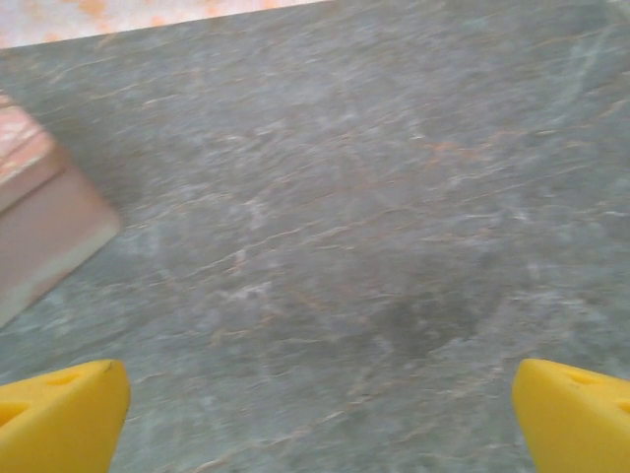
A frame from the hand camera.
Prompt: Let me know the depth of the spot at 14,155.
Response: Looking through the camera, the spot at 14,155 is about 0.223m away.

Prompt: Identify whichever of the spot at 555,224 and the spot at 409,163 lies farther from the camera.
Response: Between the spot at 555,224 and the spot at 409,163, the more distant from the lens is the spot at 409,163.

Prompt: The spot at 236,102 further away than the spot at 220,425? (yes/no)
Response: Yes.

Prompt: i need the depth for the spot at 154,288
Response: In camera coordinates, the spot at 154,288 has a depth of 0.263m.

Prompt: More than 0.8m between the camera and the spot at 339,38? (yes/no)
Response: No.

